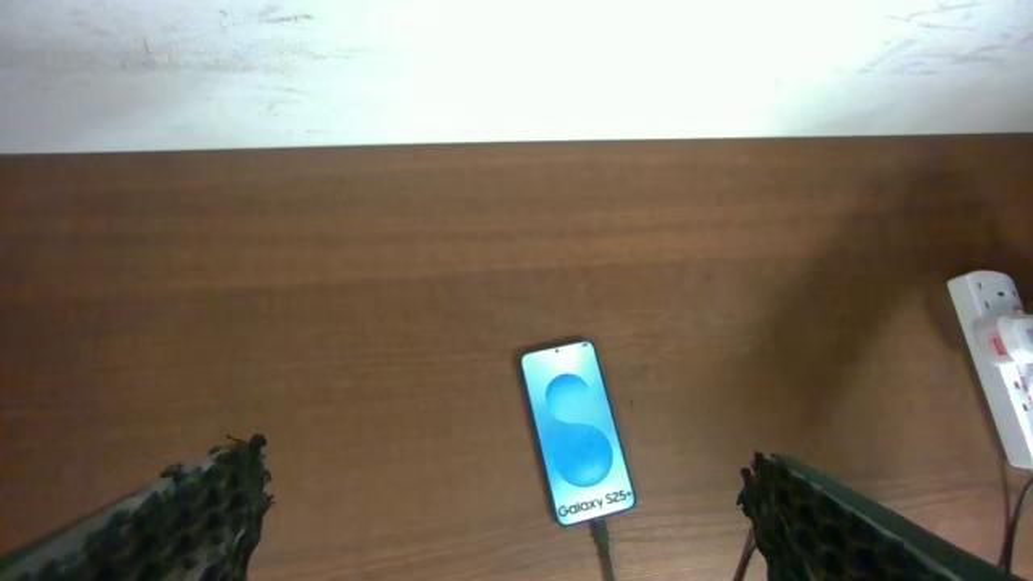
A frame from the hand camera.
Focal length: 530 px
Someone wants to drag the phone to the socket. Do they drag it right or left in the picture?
right
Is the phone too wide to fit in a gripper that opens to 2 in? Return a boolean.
true
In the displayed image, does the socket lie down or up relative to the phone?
up
